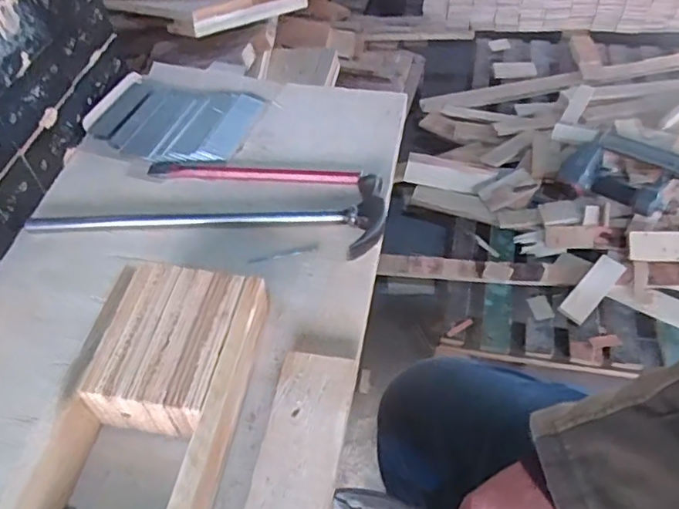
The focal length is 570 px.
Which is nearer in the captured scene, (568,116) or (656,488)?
(656,488)

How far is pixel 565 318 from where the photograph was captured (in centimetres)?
109.4

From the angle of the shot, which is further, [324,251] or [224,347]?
[324,251]

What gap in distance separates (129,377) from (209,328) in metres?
0.066

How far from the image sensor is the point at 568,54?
1.618 m

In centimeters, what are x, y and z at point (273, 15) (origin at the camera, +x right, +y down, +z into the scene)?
(-13.3, -48.2, 115.6)

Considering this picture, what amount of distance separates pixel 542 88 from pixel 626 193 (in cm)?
50.5

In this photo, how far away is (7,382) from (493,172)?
1061 mm

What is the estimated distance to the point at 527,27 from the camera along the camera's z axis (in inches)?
67.41

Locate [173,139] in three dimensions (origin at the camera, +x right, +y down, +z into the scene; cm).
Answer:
(-19.2, -13.4, 66.6)

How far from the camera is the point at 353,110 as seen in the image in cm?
71.9

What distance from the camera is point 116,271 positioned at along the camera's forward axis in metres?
0.556

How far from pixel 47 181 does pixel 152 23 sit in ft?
2.214

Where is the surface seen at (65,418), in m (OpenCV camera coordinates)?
(-0.192, 0.115, 0.401)

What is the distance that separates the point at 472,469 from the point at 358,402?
645mm

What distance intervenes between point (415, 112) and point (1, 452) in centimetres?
137.6

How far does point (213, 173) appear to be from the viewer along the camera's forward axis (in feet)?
2.076

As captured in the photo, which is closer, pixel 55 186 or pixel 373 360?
pixel 55 186

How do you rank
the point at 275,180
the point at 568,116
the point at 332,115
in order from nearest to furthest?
the point at 275,180, the point at 332,115, the point at 568,116

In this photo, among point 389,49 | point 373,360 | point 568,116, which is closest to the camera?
point 373,360

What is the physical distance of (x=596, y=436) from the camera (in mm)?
398

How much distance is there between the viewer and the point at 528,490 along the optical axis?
0.417 m

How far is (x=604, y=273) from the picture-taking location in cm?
110.5
